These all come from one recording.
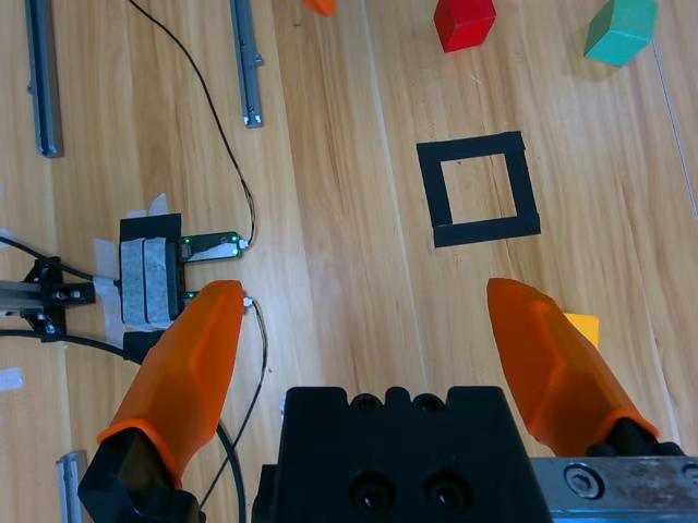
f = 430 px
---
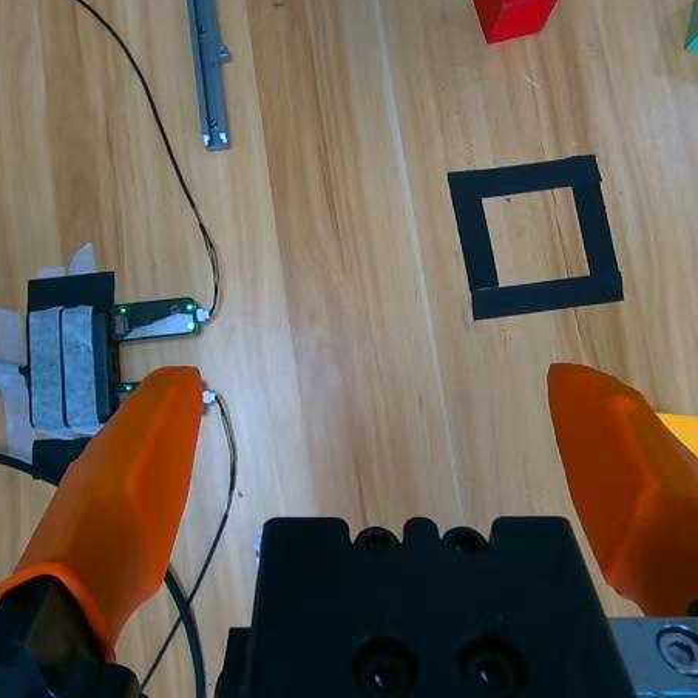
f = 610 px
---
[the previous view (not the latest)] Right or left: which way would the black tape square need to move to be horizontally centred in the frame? left
